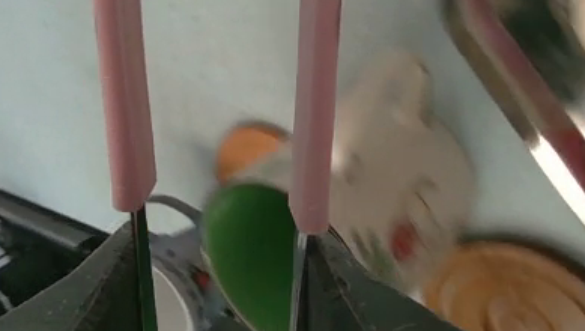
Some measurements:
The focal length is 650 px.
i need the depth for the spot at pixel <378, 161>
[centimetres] 30.6 centimetres
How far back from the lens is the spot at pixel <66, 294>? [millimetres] 98 millimetres
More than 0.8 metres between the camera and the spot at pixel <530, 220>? no
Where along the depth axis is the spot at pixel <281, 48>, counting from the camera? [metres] 0.390 metres
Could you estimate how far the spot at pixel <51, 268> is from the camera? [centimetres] 68.2 centimetres
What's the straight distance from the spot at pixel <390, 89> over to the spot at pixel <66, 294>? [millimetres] 270 millimetres
